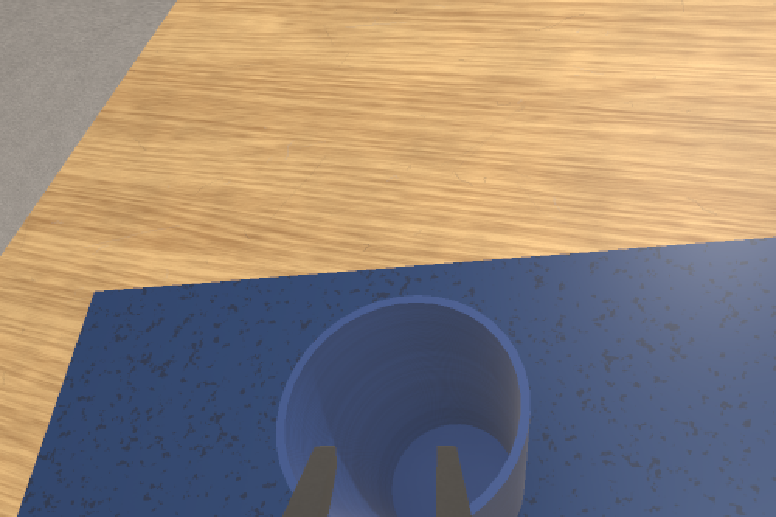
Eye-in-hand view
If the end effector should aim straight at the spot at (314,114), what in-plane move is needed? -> 6.7 cm to the left, then 0.2 cm up
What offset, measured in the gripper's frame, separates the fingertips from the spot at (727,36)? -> 17.2 cm to the right, then 5.0 cm up, then 31.4 cm forward
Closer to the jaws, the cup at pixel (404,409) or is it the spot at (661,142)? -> The cup at pixel (404,409)
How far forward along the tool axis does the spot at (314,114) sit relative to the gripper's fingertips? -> 34.1 cm
